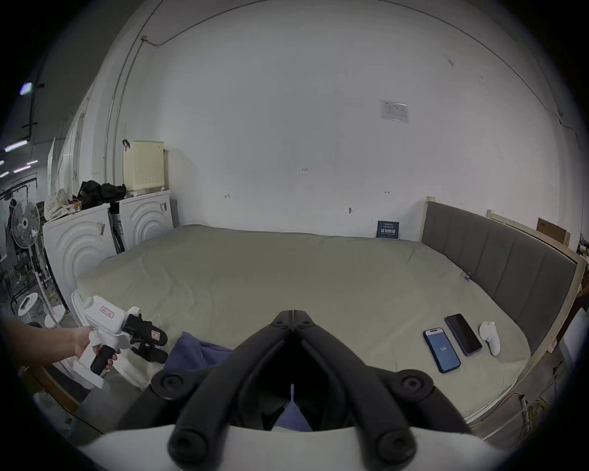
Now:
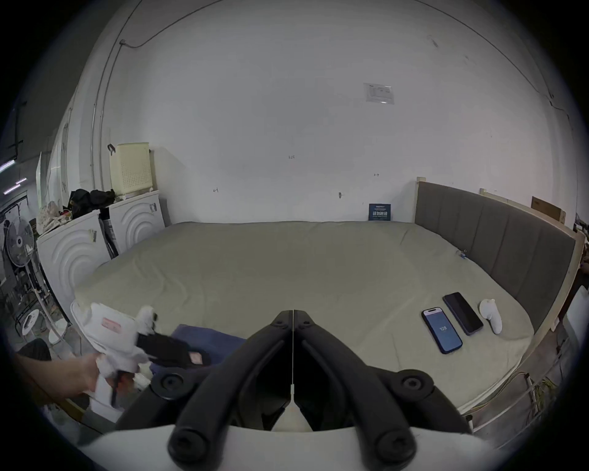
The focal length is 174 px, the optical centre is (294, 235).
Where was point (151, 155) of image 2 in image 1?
[165, 155]
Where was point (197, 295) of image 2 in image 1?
[204, 300]
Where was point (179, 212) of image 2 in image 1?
[188, 215]
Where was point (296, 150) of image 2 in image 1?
[310, 163]
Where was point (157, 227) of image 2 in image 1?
[165, 226]
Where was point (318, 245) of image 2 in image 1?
[326, 259]
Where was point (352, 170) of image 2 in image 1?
[363, 186]
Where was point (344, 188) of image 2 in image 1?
[353, 204]
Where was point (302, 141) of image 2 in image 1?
[315, 155]
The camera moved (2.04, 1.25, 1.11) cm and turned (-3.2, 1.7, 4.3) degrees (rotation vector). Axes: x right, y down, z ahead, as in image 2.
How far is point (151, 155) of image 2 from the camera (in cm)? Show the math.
In image 1: (165, 155)
Lens distortion: too large to triangulate
Estimated depth ≈ 124.6 cm
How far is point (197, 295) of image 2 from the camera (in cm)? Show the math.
In image 1: (204, 300)
Lens distortion: too large to triangulate
Estimated depth ≈ 49.0 cm
